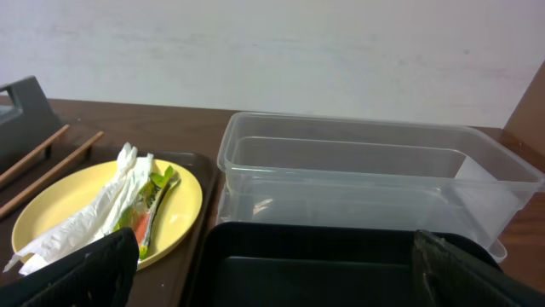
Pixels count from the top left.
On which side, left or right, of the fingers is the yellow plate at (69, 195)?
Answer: left
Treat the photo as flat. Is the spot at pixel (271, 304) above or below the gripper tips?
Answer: The spot at pixel (271, 304) appears below the gripper tips in the photo.
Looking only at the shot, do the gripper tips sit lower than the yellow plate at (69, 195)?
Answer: Yes.
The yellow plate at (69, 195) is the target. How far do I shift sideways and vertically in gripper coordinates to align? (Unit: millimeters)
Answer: Shift 245 millimeters left and 115 millimeters down.
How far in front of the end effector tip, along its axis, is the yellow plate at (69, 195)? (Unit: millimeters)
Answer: About 207 millimeters along the axis.
